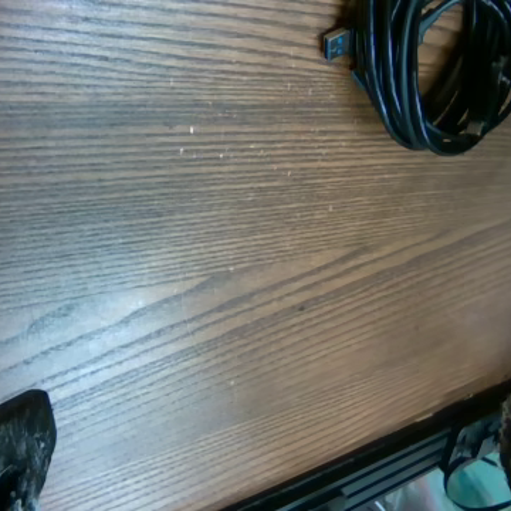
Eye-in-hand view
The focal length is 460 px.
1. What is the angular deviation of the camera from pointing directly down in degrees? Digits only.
38
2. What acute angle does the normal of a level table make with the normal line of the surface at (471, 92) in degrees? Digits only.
35
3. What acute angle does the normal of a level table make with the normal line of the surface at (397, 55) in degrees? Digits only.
11
